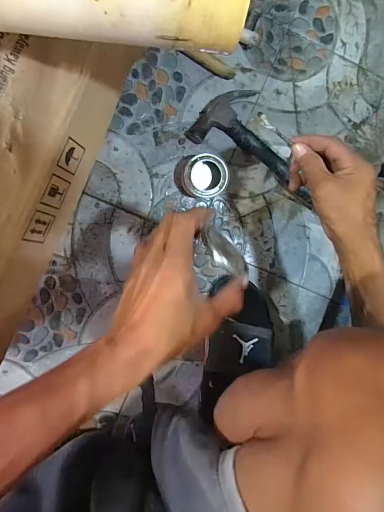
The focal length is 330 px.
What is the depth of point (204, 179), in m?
0.516
